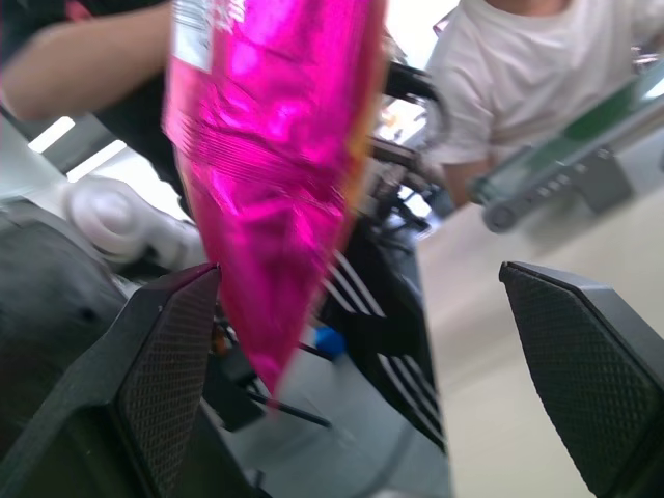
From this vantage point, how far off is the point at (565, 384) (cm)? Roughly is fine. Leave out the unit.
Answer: 8
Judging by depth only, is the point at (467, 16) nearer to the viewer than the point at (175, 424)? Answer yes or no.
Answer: No.
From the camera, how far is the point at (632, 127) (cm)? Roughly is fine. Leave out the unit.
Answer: 39
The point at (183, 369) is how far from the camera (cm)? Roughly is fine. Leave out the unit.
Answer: 8
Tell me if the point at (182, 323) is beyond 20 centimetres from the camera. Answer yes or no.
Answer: No.
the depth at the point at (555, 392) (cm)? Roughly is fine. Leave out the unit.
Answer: 8
